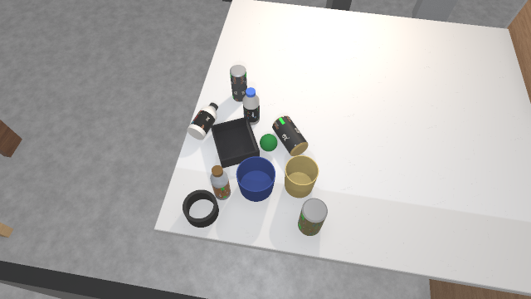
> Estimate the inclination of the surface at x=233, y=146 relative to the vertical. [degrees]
90°
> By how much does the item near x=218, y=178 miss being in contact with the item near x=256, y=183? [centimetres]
2.3 cm
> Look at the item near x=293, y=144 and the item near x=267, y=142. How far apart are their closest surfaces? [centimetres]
1.0 cm
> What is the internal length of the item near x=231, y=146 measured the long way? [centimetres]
12.5 cm
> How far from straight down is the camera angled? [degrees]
31°
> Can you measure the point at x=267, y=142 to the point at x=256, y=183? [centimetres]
13.2 cm
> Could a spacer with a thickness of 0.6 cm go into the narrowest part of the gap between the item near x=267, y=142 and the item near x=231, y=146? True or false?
true
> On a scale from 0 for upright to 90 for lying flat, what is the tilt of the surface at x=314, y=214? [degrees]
90°
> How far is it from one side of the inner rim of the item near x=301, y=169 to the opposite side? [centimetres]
8.9 cm
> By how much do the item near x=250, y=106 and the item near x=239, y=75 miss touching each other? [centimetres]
5.3 cm
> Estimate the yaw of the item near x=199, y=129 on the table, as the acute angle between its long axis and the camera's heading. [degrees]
23°
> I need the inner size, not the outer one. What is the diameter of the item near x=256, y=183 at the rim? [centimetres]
10.5 cm
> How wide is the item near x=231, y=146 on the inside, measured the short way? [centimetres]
11.1 cm
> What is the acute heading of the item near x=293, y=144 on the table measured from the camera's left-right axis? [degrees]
61°
